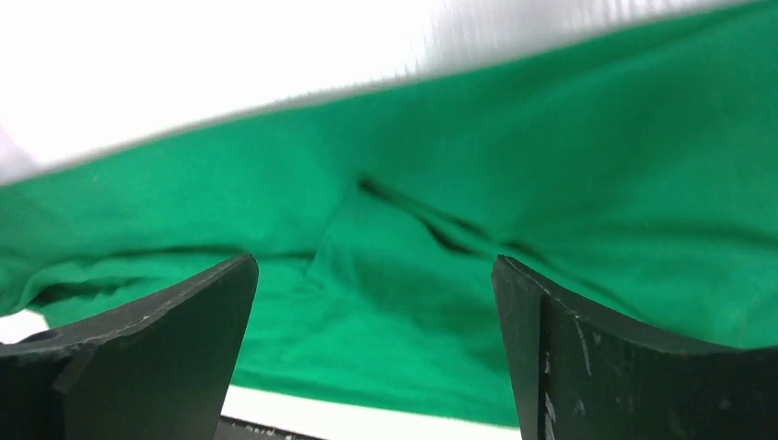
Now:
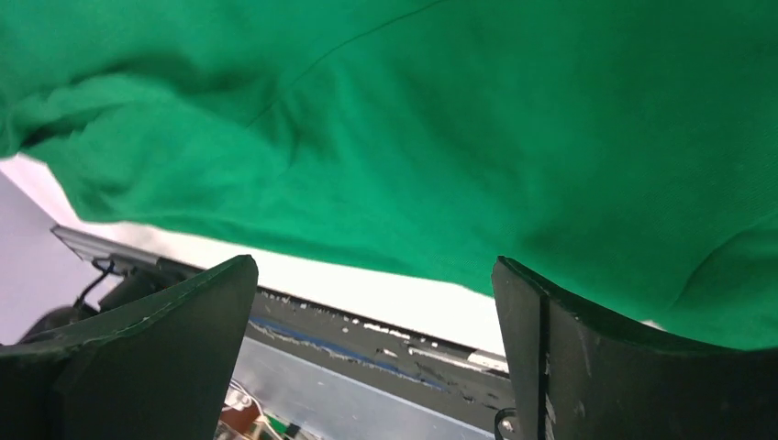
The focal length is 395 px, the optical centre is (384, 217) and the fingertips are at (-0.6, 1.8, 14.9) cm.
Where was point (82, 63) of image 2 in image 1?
[132, 242]
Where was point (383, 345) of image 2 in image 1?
out of view
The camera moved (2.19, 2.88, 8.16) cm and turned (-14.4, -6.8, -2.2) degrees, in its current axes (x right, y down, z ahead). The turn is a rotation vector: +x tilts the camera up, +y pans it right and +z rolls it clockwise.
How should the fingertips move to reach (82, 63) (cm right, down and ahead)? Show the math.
Match in image 1: (132, 242)
Lens distortion: small
Without the rotation = (132, 242) rotated by (14.4, 6.8, 2.2) degrees = (191, 135)
Disparity in x = 191 - 82 = 109 px
Pixels from centre = 191 - 384 = -193 px
Depth = (focal length × move right - pixels from centre × move ahead) / disparity = (395 × 2.19 - (-193) × 8.16) / 109 = (865.05 - (-1574.88)) / 109 = 2439.93 / 109 = 22.4 cm
Right of the camera ≈ -17.4 cm
Down from the camera ≈ -8.9 cm
From the fingertips = (right, down, depth) - fingertips = (-17.4, -8.9, 22.4) - (-0.6, 1.8, 14.9) = (-16.8, -10.7, 7.5) cm
Between the fingers? no
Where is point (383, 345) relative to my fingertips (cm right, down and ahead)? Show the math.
Match in image 1: out of view, so can't triangulate
Depth by eye ≈ 32.0 cm
Right of the camera = (x - centre x) × depth / focal length = (383 - 384) × 32.0 / 395 = -0.1 cm
Down from the camera = (y - centre y) × depth / focal length = (345 - 217) × 32.0 / 395 = 10.4 cm
From the fingertips = (right, down, depth) - fingertips = (-0.1, 10.4, 32.0) - (-0.6, 1.8, 14.9) = (0.5, 8.6, 17.1) cm
Between the fingers? no
